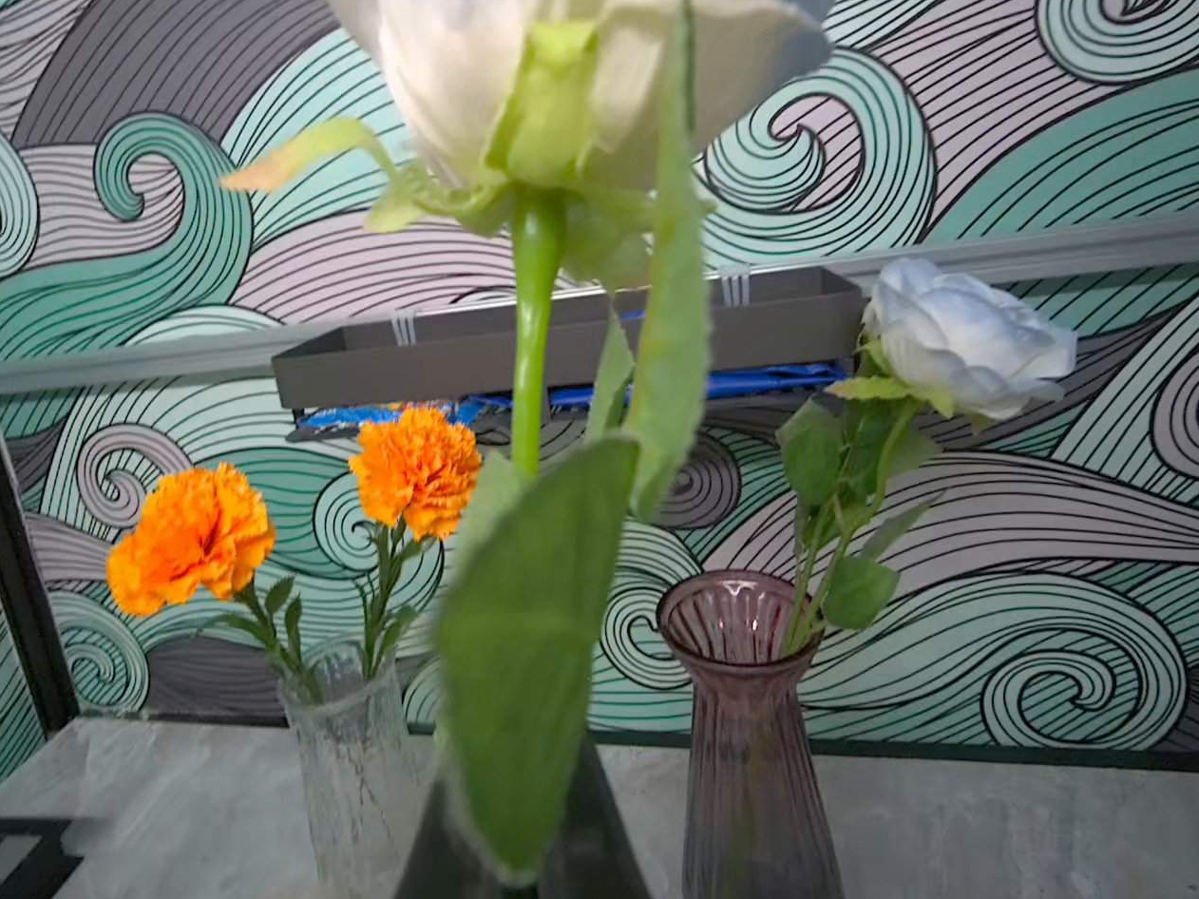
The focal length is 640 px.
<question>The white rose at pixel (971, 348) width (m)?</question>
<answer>I'd say 0.06 m.</answer>
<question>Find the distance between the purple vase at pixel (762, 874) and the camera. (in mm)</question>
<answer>The purple vase at pixel (762, 874) sits about 391 mm away.</answer>
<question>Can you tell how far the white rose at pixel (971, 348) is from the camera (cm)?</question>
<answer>That's 28 cm.</answer>
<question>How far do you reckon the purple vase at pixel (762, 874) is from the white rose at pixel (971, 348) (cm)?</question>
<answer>roughly 32 cm</answer>
